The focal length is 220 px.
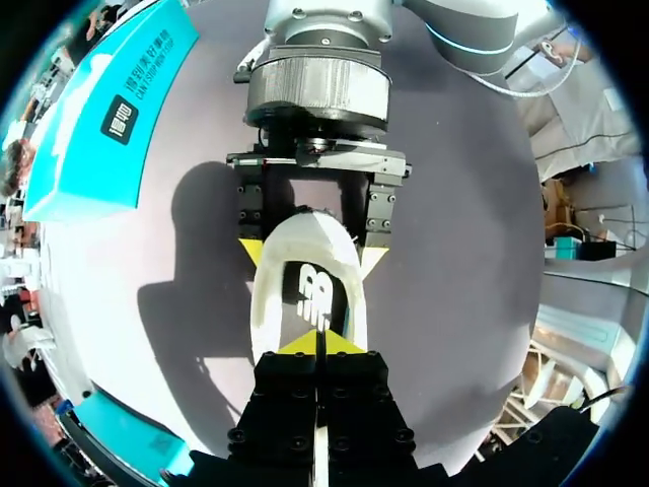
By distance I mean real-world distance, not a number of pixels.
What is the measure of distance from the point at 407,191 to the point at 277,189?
0.14 meters

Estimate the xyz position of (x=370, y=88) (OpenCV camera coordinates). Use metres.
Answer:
(0.018, -0.060, 0.063)

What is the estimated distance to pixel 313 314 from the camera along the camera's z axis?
0.17 m

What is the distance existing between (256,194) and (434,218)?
7.33 inches

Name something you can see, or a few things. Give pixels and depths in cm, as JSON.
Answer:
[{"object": "insole", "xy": [313, 294], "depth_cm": 17.4}]

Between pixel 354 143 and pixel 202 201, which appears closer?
pixel 354 143

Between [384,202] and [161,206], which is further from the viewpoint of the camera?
[161,206]

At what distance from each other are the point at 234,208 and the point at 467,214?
10.62 inches

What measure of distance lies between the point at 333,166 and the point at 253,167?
5.9 cm

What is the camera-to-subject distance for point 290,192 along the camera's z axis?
8.30 inches

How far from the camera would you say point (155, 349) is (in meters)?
0.21

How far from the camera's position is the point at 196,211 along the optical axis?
0.680ft

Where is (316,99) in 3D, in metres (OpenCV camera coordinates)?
(-0.002, -0.050, 0.060)

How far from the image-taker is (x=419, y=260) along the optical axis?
0.707ft

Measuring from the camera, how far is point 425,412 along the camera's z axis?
221 mm

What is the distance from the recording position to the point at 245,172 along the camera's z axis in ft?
0.48

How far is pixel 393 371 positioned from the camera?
8.56 inches
